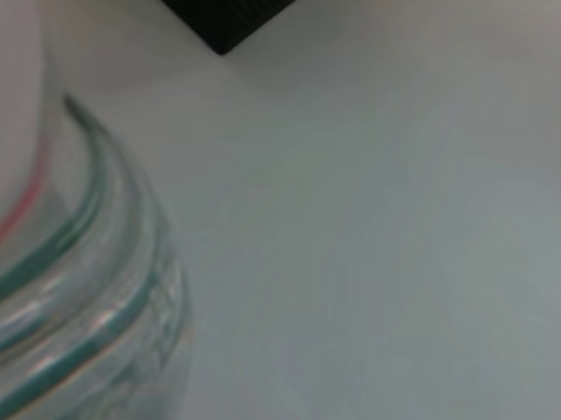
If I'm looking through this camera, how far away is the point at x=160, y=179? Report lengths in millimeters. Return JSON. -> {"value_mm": 237}
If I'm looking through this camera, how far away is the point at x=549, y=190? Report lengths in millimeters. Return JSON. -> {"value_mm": 255}
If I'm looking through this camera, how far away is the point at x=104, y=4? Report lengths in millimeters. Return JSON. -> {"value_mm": 258}
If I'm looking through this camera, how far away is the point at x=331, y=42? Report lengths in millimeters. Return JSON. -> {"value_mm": 266}
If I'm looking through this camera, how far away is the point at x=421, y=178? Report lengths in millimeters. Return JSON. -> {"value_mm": 250}
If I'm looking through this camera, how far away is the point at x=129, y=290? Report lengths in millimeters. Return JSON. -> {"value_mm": 220}
